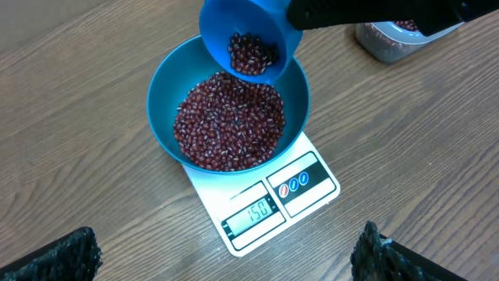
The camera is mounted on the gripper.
Question: Compute the up-down displacement of the scoop at [244, 14] from the gripper's pointing axis in the gripper's frame.
1) 0.07 m down 2) 0.07 m up
Answer: 2

Question: how much do we shift the wrist sideways to center the fingers on the white scale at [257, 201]
1) 0.03 m to the left 2) 0.03 m to the right
Answer: 2

Question: Sideways distance, fingertips to the scoop at [244, 14] (meters)? Round it.
Answer: 0.01 m to the right

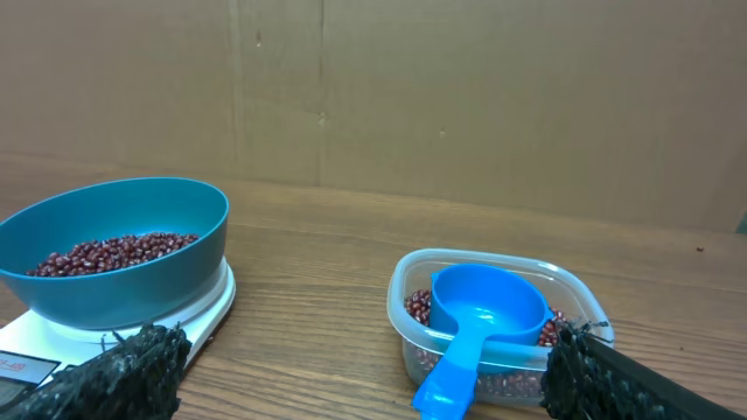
Question: Compute the up-down displacement of the scale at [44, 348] from the gripper's pointing axis in the gripper's frame.
1) 0.14 m up 2) 0.14 m down
Answer: 2

Question: how much do we shift the wrist sideways to center the fingers on the small blue scoop
1) 0.10 m to the right 2) 0.10 m to the left
Answer: 1

Question: Sideways distance, fingertips to the blue bowl at [112, 299]?
1) 0.17 m to the left 2) 0.17 m to the right
Answer: 1

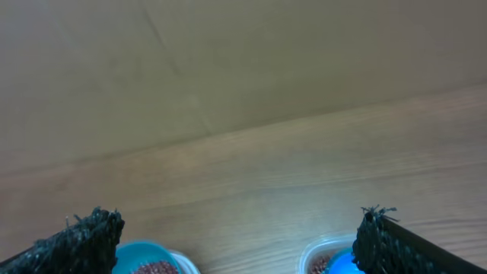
Question: Compute the up-down displacement of the blue bowl at [138, 253] from the gripper's pointing axis in the gripper's frame.
1) 0.25 m up 2) 0.25 m down
Answer: 2

Question: how much do we shift the wrist sideways to center the fingers on the blue bowl at [138, 253]
1) 0.16 m to the left 2) 0.16 m to the right
Answer: 1

